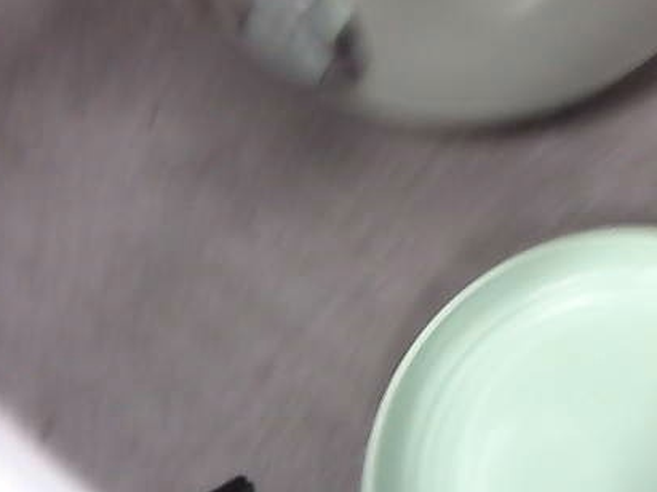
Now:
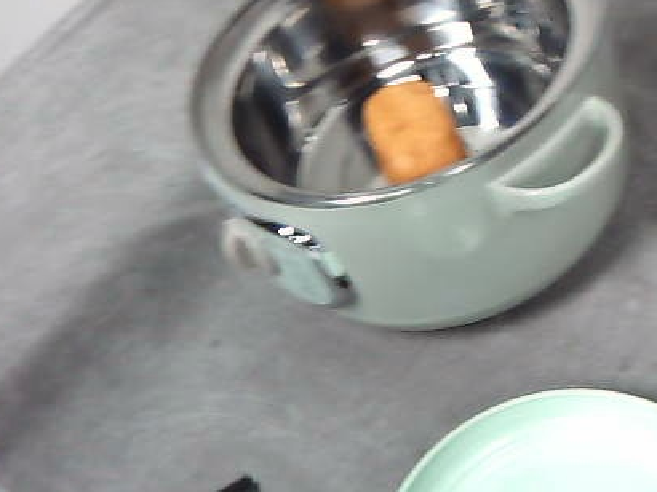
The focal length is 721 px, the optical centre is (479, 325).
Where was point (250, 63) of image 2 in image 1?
out of view
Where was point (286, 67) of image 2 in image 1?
out of view
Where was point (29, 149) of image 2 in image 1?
out of view
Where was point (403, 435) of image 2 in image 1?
[410, 268]
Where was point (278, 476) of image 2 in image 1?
[245, 310]
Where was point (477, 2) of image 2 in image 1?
out of view
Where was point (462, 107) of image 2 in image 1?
out of view
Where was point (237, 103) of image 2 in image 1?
out of view
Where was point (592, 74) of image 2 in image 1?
out of view
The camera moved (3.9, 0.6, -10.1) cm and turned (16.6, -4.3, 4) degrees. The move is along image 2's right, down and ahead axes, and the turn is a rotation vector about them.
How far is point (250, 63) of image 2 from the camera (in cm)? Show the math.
In image 1: out of view, so can't triangulate
Estimated depth ≈ 43.2 cm
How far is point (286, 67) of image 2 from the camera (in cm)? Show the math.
In image 1: out of view, so can't triangulate
Estimated depth ≈ 44.4 cm
